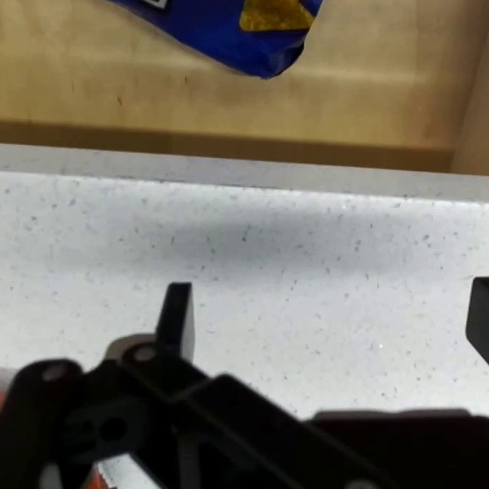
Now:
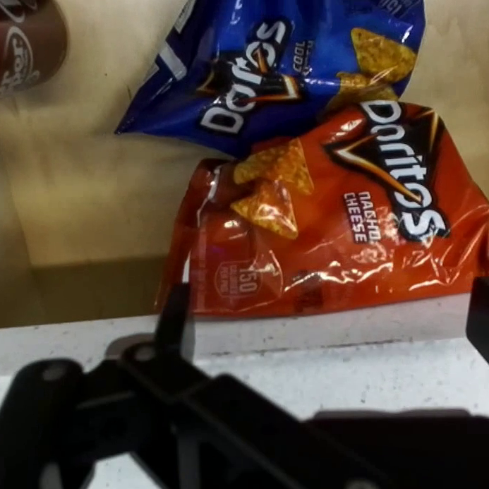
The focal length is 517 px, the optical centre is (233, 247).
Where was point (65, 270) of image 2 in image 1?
[5, 126]
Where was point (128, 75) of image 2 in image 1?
out of view
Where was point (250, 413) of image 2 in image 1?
on the gripper
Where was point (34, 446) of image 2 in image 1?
on the gripper
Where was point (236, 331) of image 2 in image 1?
[142, 167]
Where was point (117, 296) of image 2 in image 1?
hidden
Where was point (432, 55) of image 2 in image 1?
out of view
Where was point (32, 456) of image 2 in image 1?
on the gripper
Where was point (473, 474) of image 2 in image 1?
on the gripper
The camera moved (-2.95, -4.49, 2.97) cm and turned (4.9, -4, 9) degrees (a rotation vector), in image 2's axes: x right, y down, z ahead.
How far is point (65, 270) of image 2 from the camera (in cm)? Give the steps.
Same point in image 1: (5, 126)
Lens distortion: small
Without the rotation = (5, 126) rotated by (-4.9, 4, -9) degrees = (38, 207)
Shift in y = 207 - 270 = -63 px
Pixels from centre = 207 - 247 = -40 px
Depth = (focal length · move down - pixels from centre · move ahead) / shift = (517 · (-4.49) - (-40) · 2.97) / (-63) = (-2321.33 - (-118.8)) / (-63) = -2202.53 / (-63) = 35.0 cm
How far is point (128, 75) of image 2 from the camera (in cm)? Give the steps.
Same point in image 1: out of view, so can't triangulate
Depth ≈ 30.0 cm
